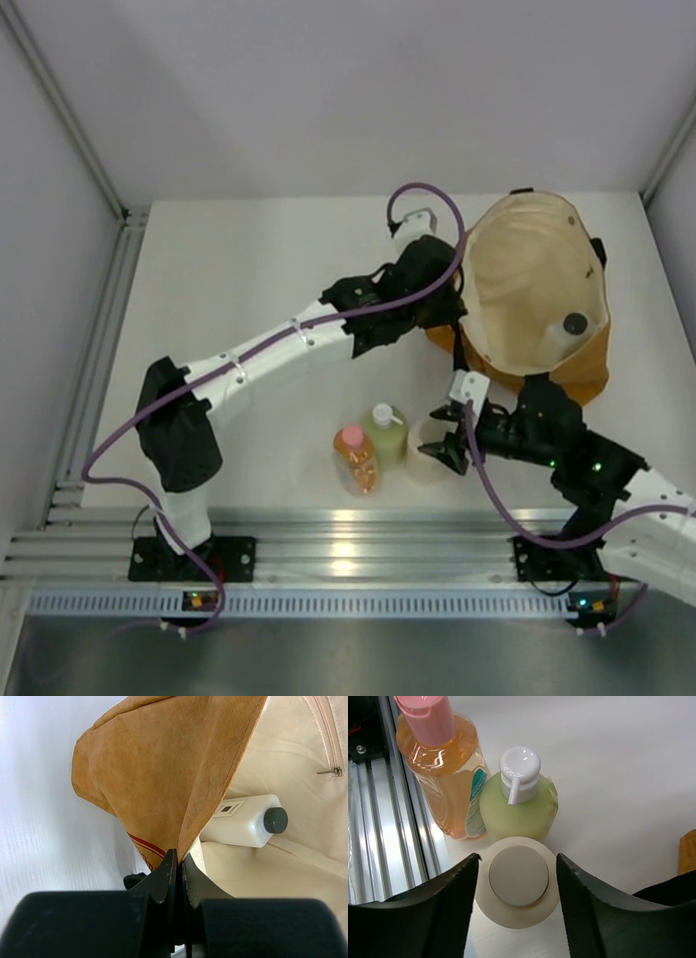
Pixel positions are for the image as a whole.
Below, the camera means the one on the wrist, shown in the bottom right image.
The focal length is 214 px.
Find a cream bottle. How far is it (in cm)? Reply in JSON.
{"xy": [518, 878], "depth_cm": 13.6}
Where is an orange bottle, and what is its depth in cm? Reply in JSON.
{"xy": [440, 777], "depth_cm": 16.4}
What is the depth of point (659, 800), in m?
0.335
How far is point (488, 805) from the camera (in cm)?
19.2
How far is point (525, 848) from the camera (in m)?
0.146
